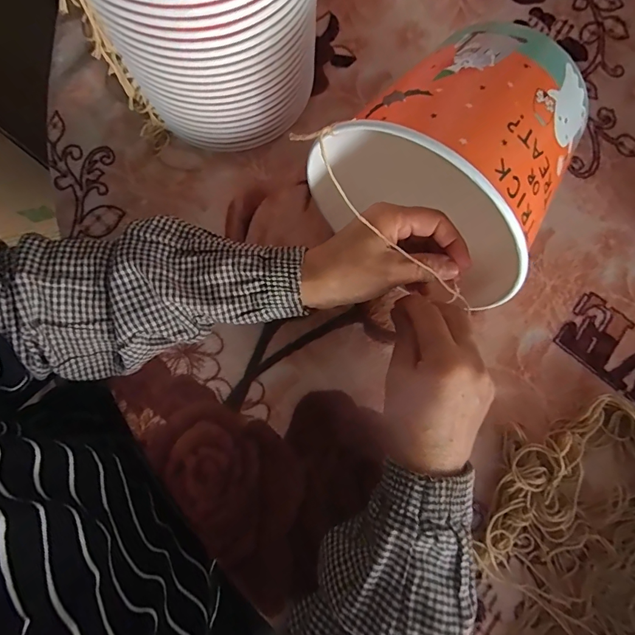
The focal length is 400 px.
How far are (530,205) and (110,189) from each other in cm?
33.8

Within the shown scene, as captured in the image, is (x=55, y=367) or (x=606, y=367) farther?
(x=606, y=367)

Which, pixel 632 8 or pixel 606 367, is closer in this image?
pixel 606 367

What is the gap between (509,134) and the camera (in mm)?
212

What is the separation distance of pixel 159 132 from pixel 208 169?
2.08 inches

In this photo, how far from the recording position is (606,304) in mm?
353

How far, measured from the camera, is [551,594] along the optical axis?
316 mm

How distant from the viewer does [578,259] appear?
358 mm

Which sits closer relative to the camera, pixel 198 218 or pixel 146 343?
pixel 146 343

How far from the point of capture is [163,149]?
35.6 centimetres

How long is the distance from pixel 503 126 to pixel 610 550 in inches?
12.66

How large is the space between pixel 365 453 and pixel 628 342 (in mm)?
247

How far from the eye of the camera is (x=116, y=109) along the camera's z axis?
36.3cm

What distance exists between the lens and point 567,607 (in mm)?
311

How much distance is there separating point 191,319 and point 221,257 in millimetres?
49

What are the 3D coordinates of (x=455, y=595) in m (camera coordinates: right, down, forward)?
(0.083, 0.166, 0.253)

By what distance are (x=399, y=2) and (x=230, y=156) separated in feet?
0.77

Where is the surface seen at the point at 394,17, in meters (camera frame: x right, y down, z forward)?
(0.077, -0.301, 0.387)

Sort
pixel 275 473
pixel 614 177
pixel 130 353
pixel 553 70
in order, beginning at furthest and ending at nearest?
pixel 614 177, pixel 275 473, pixel 130 353, pixel 553 70

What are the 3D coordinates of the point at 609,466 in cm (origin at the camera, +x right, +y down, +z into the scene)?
(24.2, 12.2, 33.9)

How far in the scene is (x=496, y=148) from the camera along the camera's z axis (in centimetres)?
20.7

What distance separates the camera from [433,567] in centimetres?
25.4

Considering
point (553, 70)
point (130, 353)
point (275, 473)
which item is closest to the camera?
point (553, 70)
